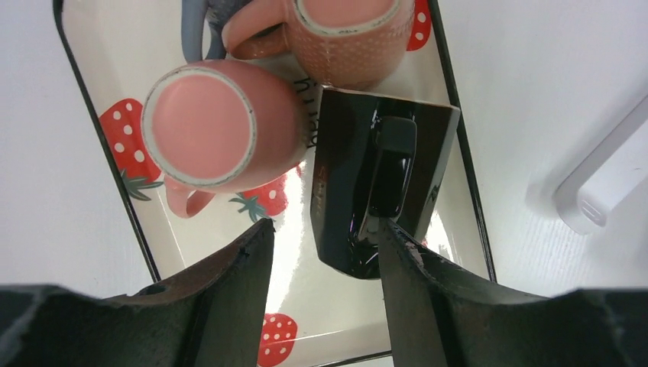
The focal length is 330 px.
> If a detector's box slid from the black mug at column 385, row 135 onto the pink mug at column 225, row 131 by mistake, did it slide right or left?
left
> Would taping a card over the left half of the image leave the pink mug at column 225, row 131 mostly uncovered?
no
